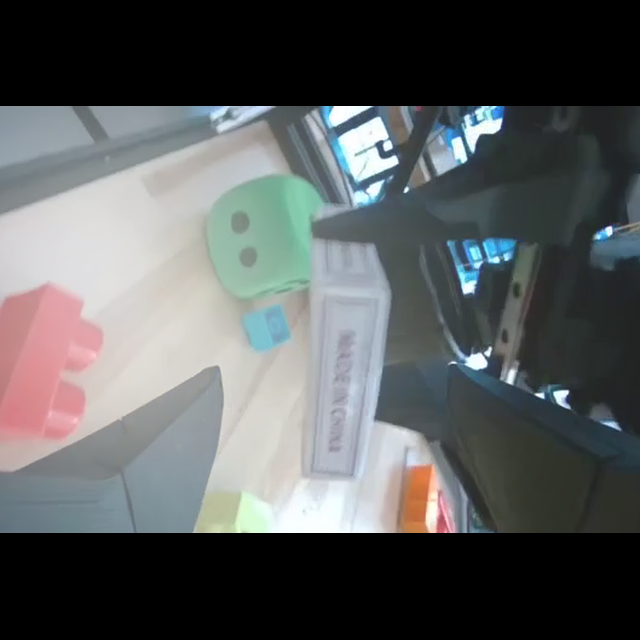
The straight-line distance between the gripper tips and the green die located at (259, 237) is 20 centimeters.
